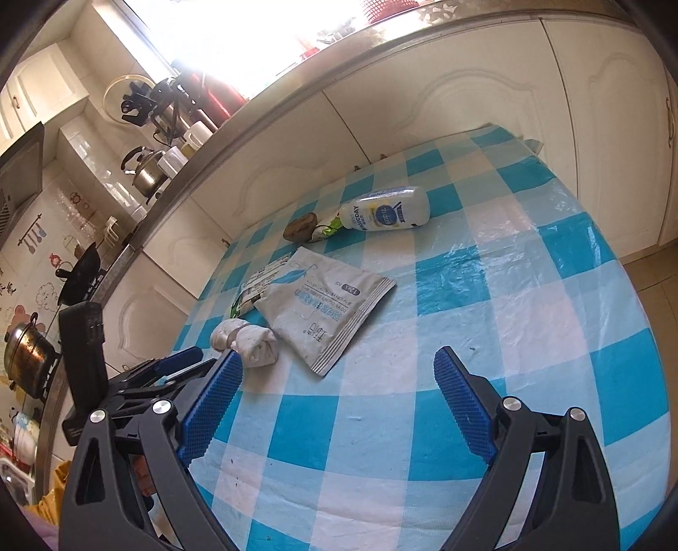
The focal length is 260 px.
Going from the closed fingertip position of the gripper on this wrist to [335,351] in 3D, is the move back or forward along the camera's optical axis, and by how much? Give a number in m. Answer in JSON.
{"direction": "forward", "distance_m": 0.069}

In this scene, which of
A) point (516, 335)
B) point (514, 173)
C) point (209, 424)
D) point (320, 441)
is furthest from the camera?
point (514, 173)

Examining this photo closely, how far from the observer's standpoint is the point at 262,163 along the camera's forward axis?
0.457 metres

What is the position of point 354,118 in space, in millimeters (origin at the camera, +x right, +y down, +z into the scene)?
(21, -268, 369)

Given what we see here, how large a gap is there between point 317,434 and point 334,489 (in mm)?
44

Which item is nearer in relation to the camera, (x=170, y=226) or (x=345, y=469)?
(x=345, y=469)

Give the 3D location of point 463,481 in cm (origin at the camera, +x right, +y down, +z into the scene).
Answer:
(6.3, 10.3, 9.4)

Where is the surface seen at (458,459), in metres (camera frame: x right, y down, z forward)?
(0.062, 0.094, 0.104)

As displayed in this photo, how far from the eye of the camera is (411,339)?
174mm

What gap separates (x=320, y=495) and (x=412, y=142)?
0.472 m

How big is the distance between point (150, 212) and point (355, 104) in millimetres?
601

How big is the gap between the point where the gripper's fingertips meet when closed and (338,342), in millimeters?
71

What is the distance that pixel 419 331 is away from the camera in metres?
0.175

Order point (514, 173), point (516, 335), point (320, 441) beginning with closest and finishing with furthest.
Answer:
point (516, 335)
point (320, 441)
point (514, 173)

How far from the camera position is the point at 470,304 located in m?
0.164

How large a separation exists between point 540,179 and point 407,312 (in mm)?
195

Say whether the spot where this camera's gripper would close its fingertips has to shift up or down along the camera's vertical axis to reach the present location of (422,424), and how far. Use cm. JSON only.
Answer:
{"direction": "down", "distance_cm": 4.6}

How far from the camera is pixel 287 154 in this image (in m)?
0.437

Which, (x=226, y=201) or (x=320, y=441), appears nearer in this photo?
(x=320, y=441)

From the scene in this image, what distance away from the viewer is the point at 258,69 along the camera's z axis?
2.305 feet

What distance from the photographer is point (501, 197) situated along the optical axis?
20.9 cm

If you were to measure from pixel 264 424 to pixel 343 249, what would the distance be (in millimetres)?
201

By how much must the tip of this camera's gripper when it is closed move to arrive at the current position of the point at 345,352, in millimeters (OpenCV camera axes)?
(3, 19, 68)

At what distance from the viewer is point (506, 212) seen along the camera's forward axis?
19.5 cm

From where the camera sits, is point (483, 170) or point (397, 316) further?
point (483, 170)

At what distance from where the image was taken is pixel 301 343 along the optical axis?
211 millimetres
